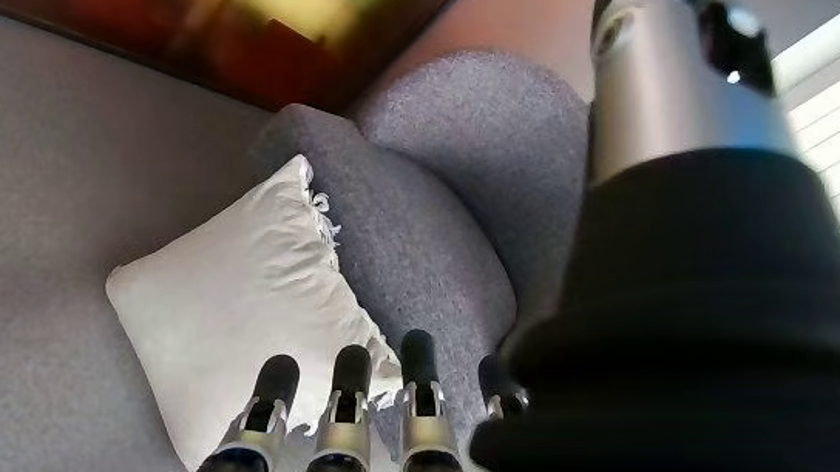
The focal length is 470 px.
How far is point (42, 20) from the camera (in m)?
1.076
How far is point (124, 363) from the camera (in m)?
0.795
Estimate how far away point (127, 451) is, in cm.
72.9
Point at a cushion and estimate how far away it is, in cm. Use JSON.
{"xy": [249, 289], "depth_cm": 68.2}
